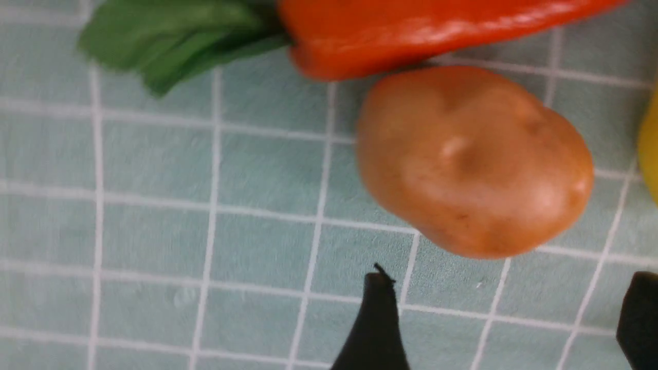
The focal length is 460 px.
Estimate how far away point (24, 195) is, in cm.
19.2
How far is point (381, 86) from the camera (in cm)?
17.0
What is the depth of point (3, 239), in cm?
19.6
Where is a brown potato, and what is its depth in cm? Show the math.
Pixel: (476, 167)
Opposite edges: (371, 90), (568, 227)
Span in the image = sqrt((568 - 371)^2 + (227 - 90)^2) = 240 px
Physical span: about 8.4 cm
Distance = focal length * physical span / span in the image = 460 * 8.4 / 240 = 16.1 cm
